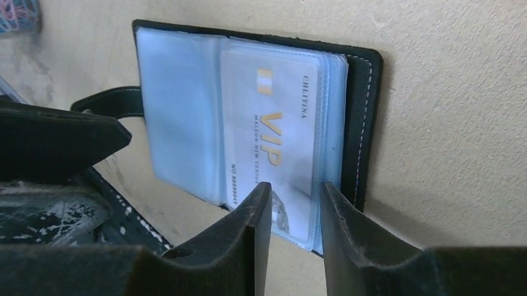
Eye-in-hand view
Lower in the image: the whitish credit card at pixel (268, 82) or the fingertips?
The fingertips are lower in the image.
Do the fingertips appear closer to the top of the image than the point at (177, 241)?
Yes.
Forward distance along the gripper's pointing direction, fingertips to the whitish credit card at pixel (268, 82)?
The whitish credit card at pixel (268, 82): 0.036 m.
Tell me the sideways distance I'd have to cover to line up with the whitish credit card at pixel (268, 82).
About 0.012 m to the left, I think.
